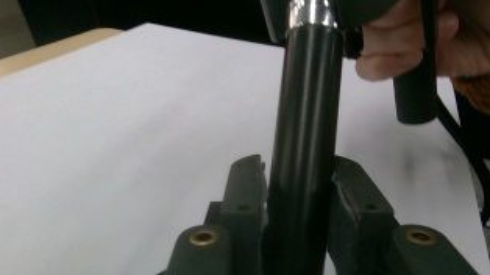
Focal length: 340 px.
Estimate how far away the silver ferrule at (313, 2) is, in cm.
8.5
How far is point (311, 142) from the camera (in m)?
0.09
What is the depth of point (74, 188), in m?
0.25
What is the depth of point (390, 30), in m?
0.16
